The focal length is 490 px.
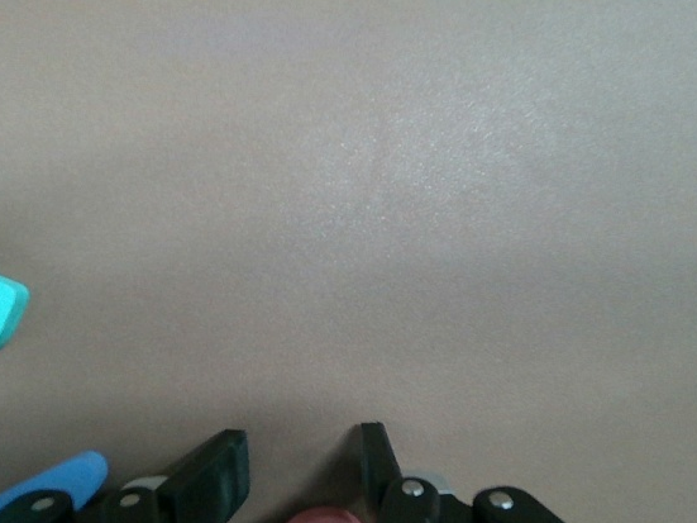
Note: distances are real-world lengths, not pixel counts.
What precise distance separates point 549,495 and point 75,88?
203 millimetres

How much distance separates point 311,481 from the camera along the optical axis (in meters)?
0.15

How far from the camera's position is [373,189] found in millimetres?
163

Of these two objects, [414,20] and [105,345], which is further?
[414,20]

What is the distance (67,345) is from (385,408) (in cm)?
10.1

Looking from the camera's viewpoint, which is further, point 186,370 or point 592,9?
point 592,9

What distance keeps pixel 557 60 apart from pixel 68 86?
166 mm

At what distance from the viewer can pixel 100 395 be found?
14.7 cm

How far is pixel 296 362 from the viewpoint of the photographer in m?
0.15

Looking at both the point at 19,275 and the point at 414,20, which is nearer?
the point at 19,275

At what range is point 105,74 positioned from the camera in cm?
15.6

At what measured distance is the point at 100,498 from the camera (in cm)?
14.5

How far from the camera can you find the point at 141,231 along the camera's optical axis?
0.15 meters

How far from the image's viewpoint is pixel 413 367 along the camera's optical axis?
15.9 cm

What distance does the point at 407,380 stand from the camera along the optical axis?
0.16m

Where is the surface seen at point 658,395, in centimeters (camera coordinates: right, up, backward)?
(10.5, -4.6, -16.8)

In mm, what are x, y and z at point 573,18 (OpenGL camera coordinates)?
(80, 87, -177)

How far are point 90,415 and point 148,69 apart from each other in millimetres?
112

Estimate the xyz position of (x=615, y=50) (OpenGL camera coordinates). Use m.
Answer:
(0.095, 0.076, -0.177)

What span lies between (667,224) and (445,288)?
0.273 feet

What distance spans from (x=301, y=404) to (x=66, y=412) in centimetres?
7.2
